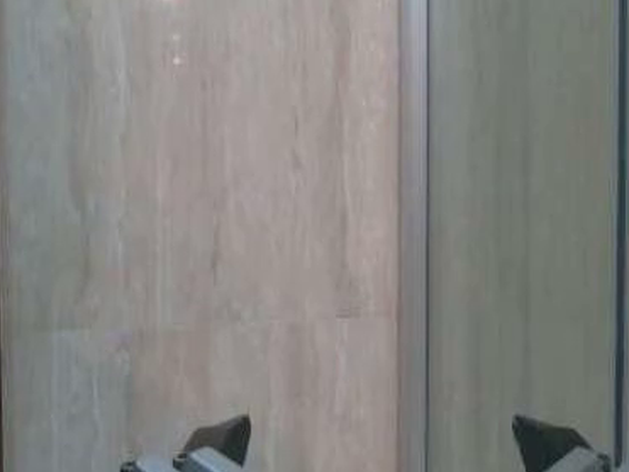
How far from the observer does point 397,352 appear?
761 mm

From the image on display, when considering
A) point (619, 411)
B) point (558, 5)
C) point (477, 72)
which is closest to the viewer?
point (619, 411)

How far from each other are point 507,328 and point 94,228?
494 mm

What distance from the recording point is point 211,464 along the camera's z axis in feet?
0.503

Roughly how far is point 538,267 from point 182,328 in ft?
1.425

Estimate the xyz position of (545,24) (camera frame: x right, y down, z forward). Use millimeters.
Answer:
(216, -148, 501)

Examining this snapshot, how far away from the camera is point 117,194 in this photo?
2.276 ft

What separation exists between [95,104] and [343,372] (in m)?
0.405

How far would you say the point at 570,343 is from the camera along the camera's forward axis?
0.461 meters

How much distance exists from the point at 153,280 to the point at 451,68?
42.7cm

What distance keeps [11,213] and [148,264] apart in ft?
0.524

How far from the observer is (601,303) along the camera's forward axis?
426mm

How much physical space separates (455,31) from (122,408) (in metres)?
0.546

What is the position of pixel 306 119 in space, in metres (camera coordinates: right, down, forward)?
(-0.010, -0.116, 0.740)

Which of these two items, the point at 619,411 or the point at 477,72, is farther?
the point at 477,72

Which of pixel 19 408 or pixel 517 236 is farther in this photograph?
pixel 19 408

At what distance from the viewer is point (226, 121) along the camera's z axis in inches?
28.31

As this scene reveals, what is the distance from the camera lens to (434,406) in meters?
0.716

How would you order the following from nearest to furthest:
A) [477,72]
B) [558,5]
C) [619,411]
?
[619,411], [558,5], [477,72]

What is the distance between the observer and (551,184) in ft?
1.609

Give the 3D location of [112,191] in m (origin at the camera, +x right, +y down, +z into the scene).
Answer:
(-0.246, -0.041, 0.693)

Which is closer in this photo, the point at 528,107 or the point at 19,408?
the point at 528,107

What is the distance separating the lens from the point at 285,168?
28.92 inches
